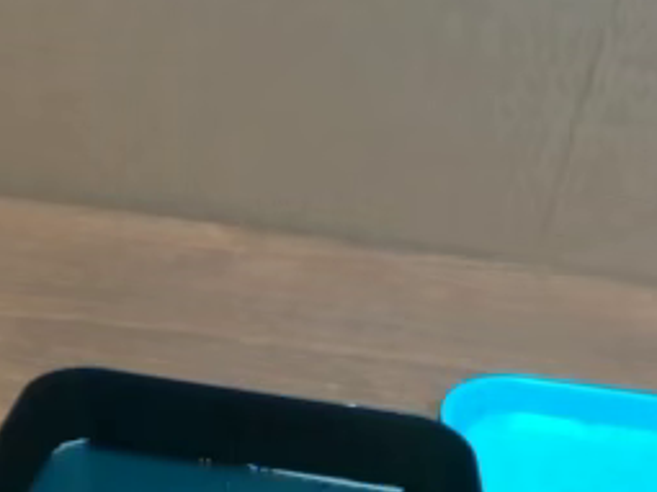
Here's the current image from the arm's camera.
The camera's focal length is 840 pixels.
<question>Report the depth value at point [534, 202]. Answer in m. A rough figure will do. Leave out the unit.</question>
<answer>0.62</answer>
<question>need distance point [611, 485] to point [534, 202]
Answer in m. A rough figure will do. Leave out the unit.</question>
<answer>0.27</answer>
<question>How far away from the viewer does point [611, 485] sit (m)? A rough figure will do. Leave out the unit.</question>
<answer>0.40</answer>
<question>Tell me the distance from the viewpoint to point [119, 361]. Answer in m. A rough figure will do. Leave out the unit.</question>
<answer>0.44</answer>
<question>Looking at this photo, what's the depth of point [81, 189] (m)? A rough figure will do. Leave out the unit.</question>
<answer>0.63</answer>
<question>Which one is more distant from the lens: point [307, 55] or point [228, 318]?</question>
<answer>point [307, 55]</answer>
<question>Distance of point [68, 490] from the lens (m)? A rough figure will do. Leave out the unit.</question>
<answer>0.33</answer>
